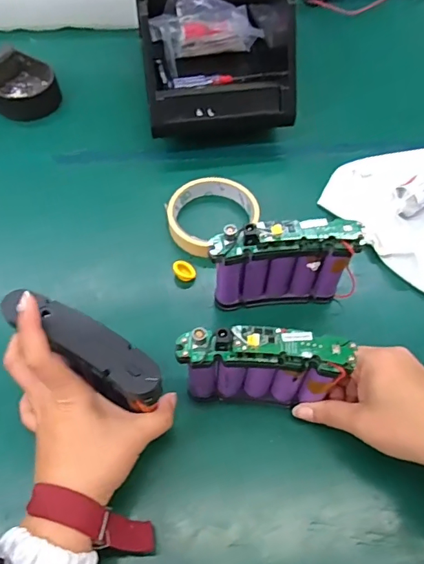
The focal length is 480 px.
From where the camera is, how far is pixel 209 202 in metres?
0.499

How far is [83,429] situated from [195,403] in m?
0.110

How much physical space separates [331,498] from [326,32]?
61.8 cm

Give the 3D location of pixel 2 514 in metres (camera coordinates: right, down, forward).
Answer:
(-0.152, 0.170, 0.330)

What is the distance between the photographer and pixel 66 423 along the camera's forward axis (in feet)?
0.995

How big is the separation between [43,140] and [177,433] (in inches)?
14.76

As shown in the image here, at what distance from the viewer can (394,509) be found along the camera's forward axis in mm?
332

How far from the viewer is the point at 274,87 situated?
0.509m

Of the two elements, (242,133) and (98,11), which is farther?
(98,11)

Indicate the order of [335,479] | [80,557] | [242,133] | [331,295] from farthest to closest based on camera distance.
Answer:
[242,133] > [331,295] > [335,479] > [80,557]

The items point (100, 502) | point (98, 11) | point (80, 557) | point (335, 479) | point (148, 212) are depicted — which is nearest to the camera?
point (80, 557)

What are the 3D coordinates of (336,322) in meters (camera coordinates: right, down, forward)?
(0.118, 0.040, 0.450)

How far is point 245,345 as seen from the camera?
309mm

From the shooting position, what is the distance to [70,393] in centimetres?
30.8

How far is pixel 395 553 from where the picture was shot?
0.317 meters

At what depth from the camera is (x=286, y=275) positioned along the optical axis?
415mm

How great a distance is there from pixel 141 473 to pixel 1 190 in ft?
1.074

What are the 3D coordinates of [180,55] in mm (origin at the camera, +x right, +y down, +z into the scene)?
(-40, -275, 609)

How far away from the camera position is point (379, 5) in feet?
2.328

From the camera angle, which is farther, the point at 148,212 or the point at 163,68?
the point at 163,68

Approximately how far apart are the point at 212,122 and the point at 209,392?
29.2cm

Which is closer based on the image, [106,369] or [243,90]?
[106,369]

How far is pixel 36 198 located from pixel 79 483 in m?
0.311
